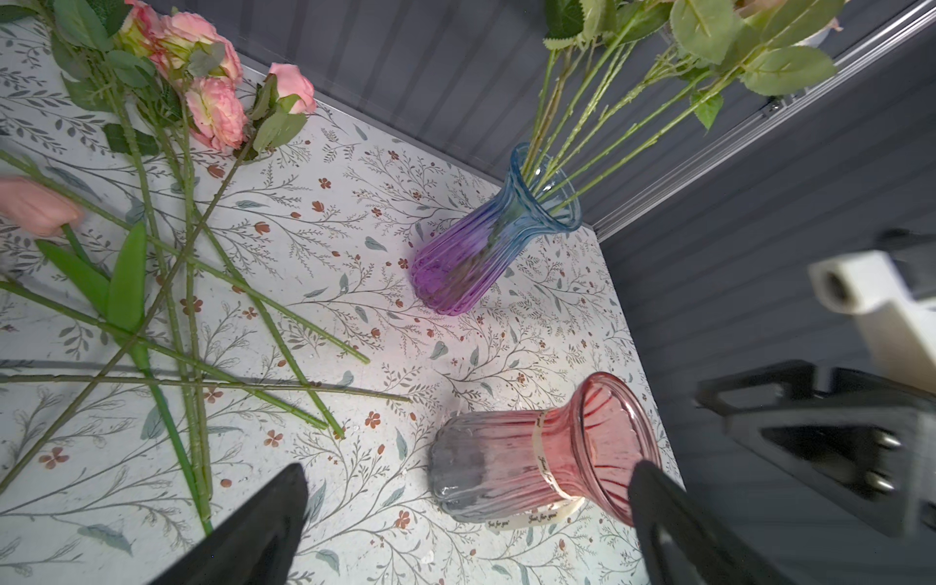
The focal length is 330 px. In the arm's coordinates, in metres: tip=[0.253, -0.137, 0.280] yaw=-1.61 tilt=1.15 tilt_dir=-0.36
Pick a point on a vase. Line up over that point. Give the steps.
Vase: at (463, 261)
Where the gripper would land: (283, 513)
Offset right in the picture ≈ 0.114 m
Offset up in the picture ≈ 0.238 m
Picture right, in the arm's axes = (cos(yaw), sin(yaw)) = (cos(-1.61), sin(-1.61)) = (-0.039, -0.999)
Picture up, in the arm's axes = (-sin(yaw), cos(yaw)) = (0.999, -0.039)
Move = offset right × picture right + offset up × picture up = 0.114 × (-0.039, -0.999) + 0.238 × (0.999, -0.039) = (0.233, -0.123) m
Target = tip + move = (0.253, -0.137) + (0.233, -0.123) = (0.486, -0.260) m
Distance to move = √(0.233² + (-0.123)²) = 0.263 m
Lined up before the move (within 0.02 m)? 0.263 ≥ 0.02, so no
